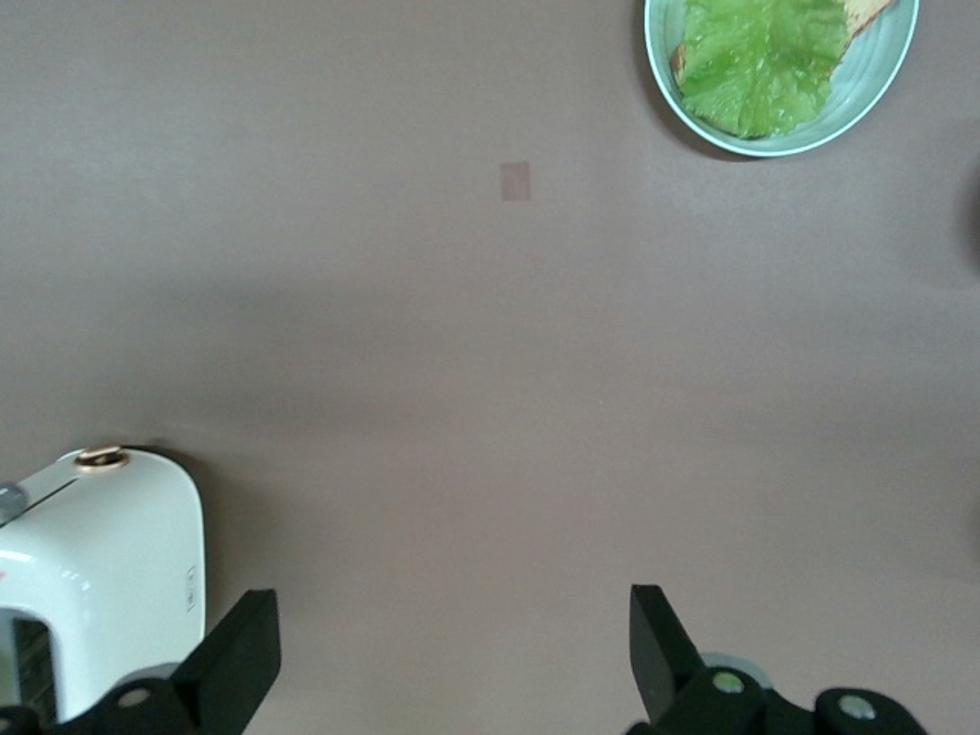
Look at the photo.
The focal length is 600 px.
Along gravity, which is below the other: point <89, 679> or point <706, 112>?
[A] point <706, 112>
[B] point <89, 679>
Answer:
A
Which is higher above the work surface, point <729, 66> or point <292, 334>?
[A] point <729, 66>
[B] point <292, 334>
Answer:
A
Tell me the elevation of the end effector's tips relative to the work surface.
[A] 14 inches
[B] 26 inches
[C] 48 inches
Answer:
A
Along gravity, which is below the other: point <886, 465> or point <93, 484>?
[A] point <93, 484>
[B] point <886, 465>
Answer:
B
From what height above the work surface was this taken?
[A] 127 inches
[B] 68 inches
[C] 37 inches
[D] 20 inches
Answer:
D
